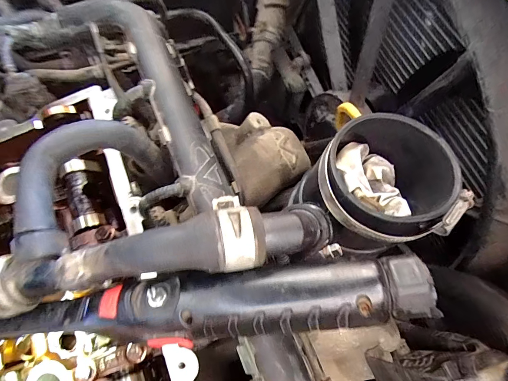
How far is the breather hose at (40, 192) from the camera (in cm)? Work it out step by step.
Opposite edges: (11, 253), (162, 152)
Physical size ≈ 13.1 cm
Apparent size = √((162 - 11)² + (253 - 152)²) = 182 px
Focal length ≈ 310 px
Distance = focal length · physical size / apparent size = 310 · 13.1 / 182 = 22.3 cm
